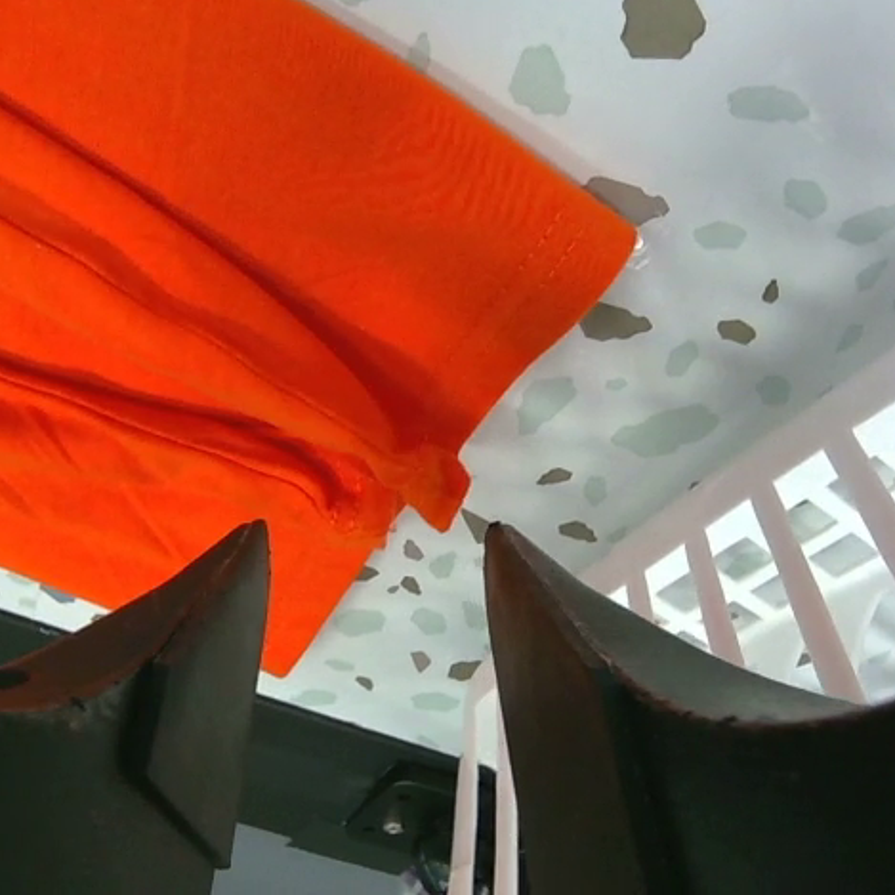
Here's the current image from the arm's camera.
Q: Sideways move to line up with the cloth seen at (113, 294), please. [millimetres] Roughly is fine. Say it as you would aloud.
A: left by sixty-five millimetres
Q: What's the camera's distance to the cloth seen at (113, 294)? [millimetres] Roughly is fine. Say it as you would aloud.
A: one hundred eighty-five millimetres
